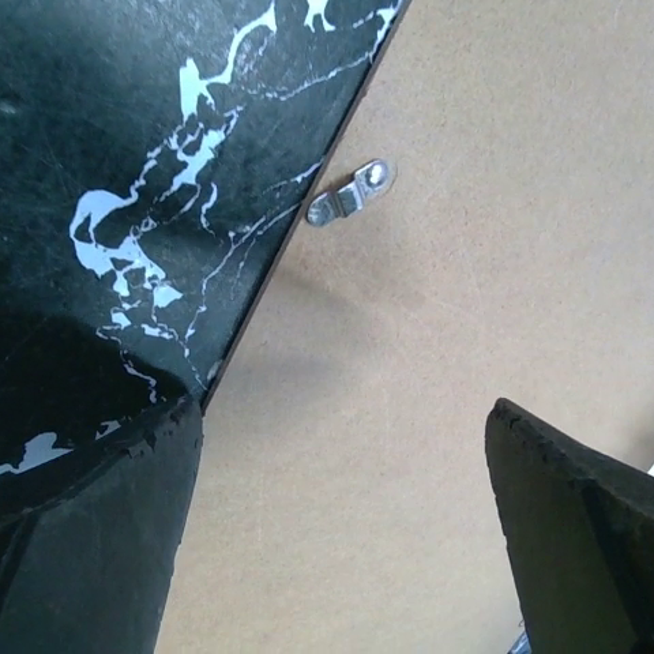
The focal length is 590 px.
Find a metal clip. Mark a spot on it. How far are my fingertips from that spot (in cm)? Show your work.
Where the fingertips would meet: at (339, 403), depth ≈ 14.9 cm
Metal clip: at (337, 203), depth ≈ 14.0 cm
Forward = object depth - fingertip depth = 14.0 - 14.9 = -0.9 cm
Right of the fingertips ≈ 0.0 cm
Down from the fingertips ≈ -4.8 cm
Total distance = sqrt(forward^2 + right^2 + down^2) = sqrt((-0.9)^2 + 0.0^2 + (-4.8)^2) = 4.9 cm
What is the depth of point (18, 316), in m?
0.111
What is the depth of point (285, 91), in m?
0.118
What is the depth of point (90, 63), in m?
0.095
